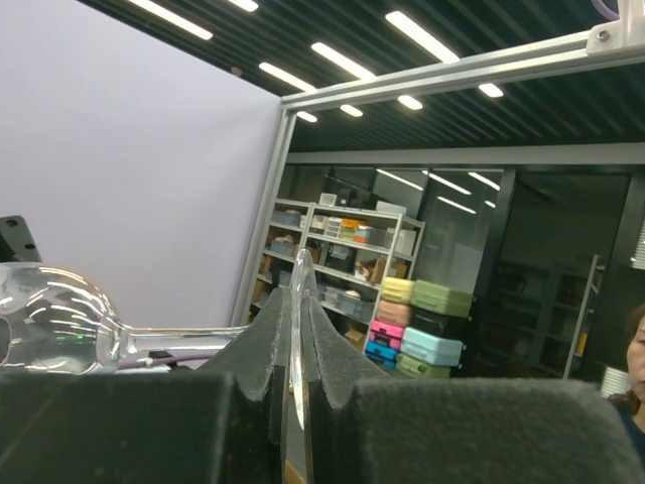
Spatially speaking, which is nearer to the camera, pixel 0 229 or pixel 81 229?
pixel 0 229

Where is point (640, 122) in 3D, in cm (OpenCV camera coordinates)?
(226.8, -85.3, 322.3)

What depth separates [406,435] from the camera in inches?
1.23

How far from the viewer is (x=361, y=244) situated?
474.1 centimetres

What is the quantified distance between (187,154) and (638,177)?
12.784 feet

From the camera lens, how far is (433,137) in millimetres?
4369

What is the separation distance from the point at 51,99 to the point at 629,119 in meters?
3.71

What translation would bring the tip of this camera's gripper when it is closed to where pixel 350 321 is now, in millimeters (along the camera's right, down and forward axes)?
(301, 833, 4565)

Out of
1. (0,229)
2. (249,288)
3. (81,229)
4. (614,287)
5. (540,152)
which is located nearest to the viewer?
(0,229)

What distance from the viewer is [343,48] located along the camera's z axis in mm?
3012

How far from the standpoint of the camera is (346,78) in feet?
11.31

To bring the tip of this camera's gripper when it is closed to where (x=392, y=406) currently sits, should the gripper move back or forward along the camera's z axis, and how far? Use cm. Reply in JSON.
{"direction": "back", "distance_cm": 11.6}

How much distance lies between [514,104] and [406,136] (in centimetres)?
131.5

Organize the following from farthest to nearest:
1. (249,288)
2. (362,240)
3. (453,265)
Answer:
(362,240), (453,265), (249,288)

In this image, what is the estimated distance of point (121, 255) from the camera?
0.75 meters

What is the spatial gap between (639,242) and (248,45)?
10.979 feet

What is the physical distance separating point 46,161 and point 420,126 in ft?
12.87

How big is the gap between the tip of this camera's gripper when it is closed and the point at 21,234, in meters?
0.28

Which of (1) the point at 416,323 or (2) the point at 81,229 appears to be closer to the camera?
(2) the point at 81,229

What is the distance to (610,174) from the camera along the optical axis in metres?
3.71

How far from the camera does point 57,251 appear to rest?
26.93 inches

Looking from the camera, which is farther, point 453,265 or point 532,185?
point 453,265

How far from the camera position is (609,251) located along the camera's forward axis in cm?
356.5

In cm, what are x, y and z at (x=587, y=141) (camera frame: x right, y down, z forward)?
(217.0, -82.4, 368.8)

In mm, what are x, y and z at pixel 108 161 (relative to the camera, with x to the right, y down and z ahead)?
(-362, -135, 712)

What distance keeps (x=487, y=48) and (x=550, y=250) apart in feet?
6.55

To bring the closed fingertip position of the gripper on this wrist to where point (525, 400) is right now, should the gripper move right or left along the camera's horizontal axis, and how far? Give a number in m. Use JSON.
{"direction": "right", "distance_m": 0.025}
